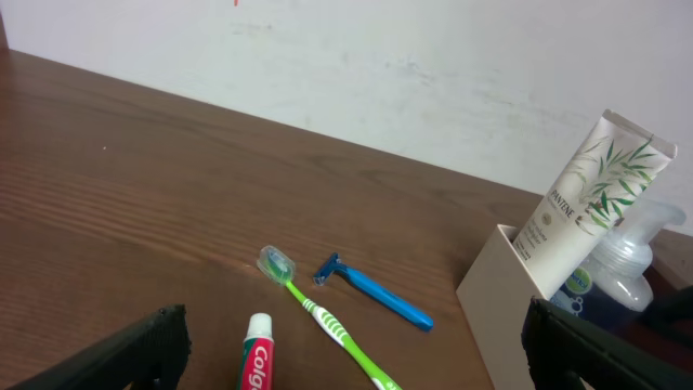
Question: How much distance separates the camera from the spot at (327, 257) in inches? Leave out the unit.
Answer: 14.3

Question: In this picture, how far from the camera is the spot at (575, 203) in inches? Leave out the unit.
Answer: 10.0

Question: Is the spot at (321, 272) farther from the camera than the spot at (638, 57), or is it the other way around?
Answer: spot at (638, 57)

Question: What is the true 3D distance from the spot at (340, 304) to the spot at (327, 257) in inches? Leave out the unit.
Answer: 2.4

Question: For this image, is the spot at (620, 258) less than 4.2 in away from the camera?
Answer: No

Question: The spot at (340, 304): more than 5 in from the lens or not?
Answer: Yes

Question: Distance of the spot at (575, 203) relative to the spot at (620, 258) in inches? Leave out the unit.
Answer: 1.9

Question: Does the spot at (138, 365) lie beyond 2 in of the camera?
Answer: Yes

